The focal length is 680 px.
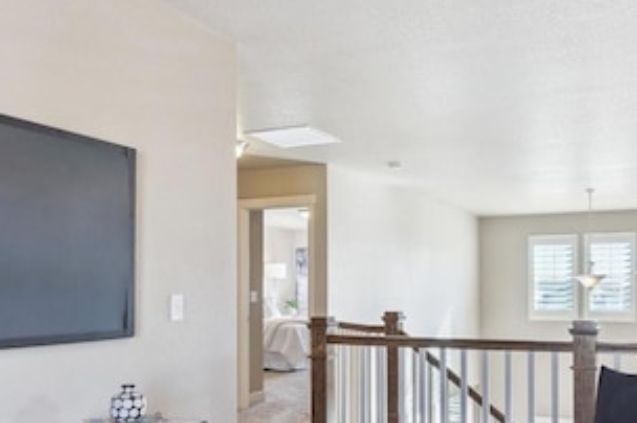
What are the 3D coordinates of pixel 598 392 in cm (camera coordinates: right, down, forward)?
(141, 91, 326)

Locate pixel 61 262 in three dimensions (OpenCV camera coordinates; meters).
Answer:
(-0.93, 0.20, 2.59)

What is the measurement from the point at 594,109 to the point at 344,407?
2600 millimetres

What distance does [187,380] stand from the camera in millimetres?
3128

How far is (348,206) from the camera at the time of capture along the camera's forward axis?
22.6ft

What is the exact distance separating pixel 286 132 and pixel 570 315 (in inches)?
267

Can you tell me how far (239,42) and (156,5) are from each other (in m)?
0.54

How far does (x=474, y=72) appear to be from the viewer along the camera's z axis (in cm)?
387

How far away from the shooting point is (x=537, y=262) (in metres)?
10.5

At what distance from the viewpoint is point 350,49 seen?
11.8 feet

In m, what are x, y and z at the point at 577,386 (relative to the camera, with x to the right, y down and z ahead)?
(1.40, 0.95, 3.51)

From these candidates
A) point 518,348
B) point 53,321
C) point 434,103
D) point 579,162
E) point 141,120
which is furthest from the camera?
point 579,162

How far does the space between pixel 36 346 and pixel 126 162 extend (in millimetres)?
829

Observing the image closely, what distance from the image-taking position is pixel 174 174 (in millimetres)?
3186

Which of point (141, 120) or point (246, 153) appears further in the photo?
point (246, 153)

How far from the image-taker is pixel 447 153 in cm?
608

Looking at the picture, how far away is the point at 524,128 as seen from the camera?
16.7 ft

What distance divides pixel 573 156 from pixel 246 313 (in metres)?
3.65

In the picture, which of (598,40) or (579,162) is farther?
(579,162)

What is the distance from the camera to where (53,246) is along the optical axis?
2564 millimetres

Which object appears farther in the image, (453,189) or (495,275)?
(495,275)

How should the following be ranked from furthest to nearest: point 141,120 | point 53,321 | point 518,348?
point 518,348
point 141,120
point 53,321

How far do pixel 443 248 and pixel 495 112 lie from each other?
4820 mm
